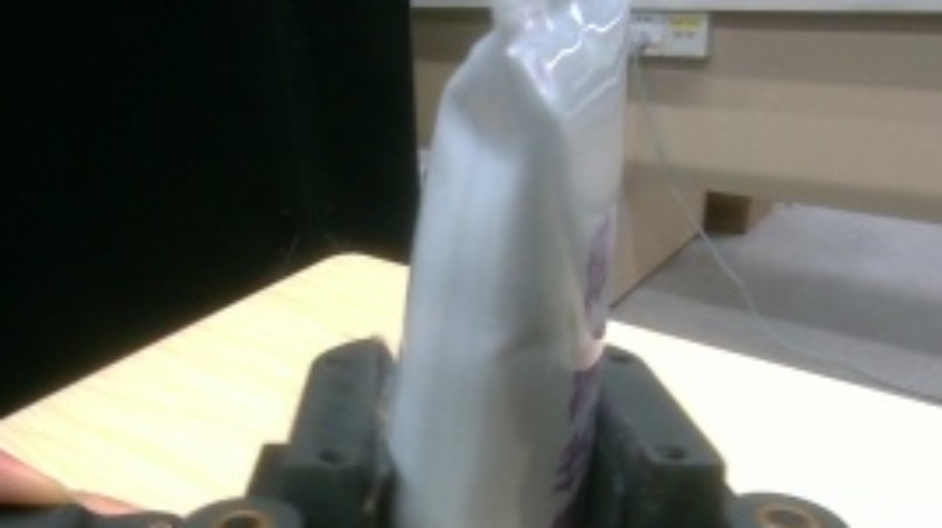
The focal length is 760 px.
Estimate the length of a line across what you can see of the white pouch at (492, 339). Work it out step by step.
Physical span ~ 1.9 cm
Edge pixels: (408, 322), (596, 360)
Span in the image = sqrt((596 - 408)**2 + (360 - 322)**2) = 192 px
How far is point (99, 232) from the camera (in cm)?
127.6
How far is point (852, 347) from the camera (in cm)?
159.7
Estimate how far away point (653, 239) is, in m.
1.876
